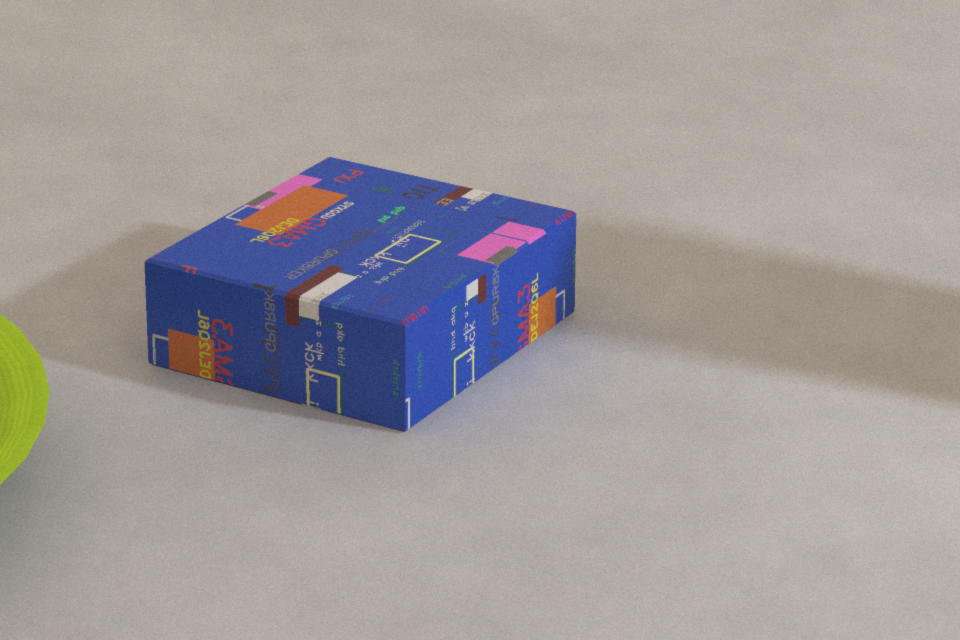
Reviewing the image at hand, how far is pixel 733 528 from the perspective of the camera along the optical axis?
0.68 m

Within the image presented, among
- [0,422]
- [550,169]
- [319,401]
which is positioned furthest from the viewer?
[550,169]

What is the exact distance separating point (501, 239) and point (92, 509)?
0.12 m

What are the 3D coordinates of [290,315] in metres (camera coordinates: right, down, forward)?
(-0.043, -0.001, 0.726)

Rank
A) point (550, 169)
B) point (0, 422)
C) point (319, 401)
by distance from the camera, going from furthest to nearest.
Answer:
point (550, 169) → point (319, 401) → point (0, 422)

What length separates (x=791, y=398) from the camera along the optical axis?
73.9 cm

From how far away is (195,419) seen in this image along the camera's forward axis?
2.386 ft

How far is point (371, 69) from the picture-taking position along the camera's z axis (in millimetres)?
943

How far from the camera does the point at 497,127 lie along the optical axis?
900mm

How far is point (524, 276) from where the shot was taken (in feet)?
2.48

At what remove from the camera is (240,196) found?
33.51 inches

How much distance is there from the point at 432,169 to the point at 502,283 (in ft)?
0.42

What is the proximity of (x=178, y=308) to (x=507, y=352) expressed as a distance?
0.08 m

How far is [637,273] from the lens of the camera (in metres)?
0.81

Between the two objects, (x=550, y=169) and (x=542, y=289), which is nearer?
(x=542, y=289)

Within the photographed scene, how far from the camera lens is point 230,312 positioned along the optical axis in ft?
2.41

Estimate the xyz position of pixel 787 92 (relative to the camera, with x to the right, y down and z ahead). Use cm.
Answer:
(8.8, -6.5, 92.7)

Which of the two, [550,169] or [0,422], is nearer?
[0,422]

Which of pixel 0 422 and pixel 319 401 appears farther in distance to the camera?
pixel 319 401

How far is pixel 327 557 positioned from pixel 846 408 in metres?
0.14

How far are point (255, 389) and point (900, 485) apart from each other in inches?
5.87

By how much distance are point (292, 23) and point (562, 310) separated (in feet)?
0.78

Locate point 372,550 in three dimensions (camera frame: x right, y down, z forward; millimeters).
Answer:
(-22, 48, 670)
